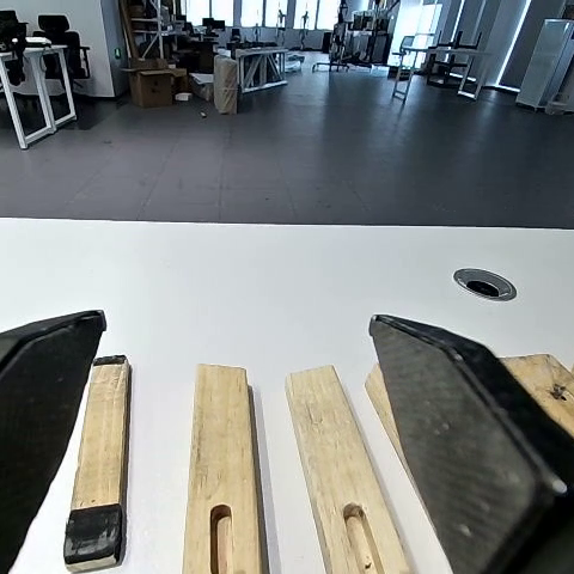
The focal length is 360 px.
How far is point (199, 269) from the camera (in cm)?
38.4
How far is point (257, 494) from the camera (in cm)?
20.3
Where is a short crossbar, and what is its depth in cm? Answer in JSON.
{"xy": [99, 459], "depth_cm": 20.3}
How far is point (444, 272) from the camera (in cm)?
39.7
